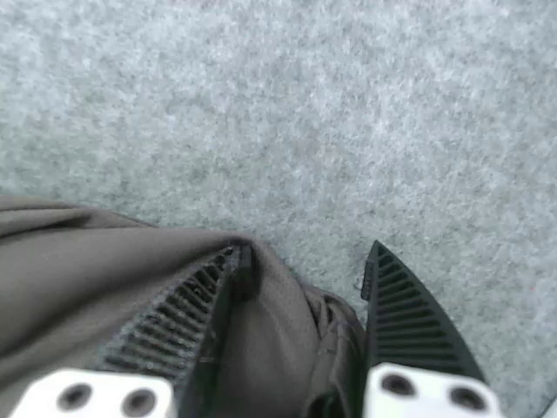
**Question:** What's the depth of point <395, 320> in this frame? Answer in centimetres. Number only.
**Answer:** 9.8

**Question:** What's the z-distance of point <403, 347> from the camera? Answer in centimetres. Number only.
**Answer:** 9.1

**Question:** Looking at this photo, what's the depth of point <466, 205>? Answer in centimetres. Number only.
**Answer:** 14.6

